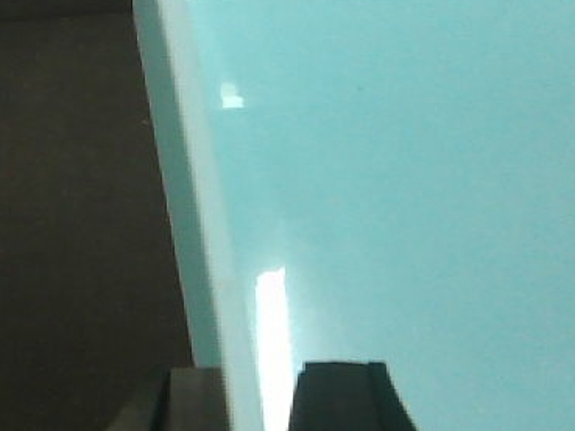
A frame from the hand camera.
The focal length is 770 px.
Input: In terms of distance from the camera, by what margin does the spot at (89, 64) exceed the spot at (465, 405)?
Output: 538 mm, approximately.
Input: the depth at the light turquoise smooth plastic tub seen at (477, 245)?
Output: The light turquoise smooth plastic tub seen at (477, 245) sits about 222 mm away.
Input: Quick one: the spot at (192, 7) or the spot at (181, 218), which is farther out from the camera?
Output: I'd go with the spot at (192, 7).
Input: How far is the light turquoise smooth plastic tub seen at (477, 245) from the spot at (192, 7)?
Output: Roughly 112 mm in a straight line.
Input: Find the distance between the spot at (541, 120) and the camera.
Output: Roughly 237 mm.
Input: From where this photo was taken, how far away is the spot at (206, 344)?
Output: I'd estimate 134 mm.
